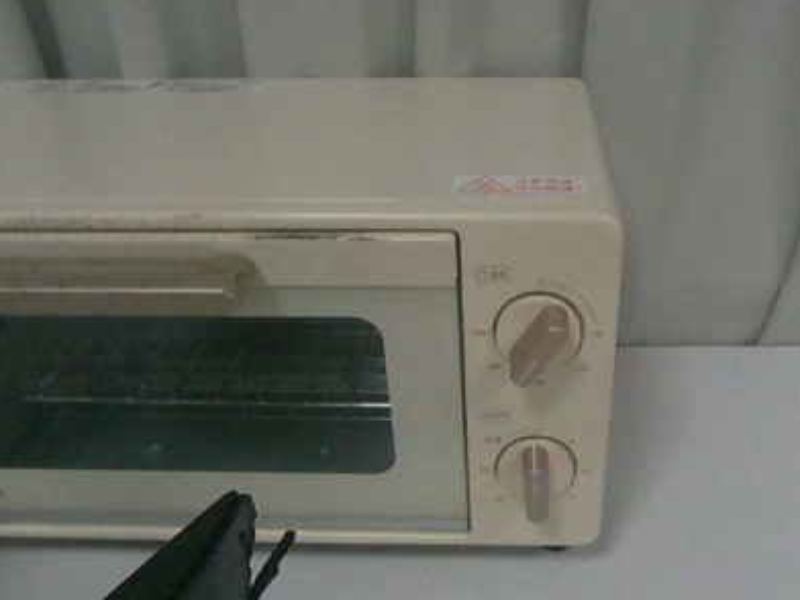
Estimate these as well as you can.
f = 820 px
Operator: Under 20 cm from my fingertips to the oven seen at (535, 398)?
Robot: no
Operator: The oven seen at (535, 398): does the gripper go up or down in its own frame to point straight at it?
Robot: down
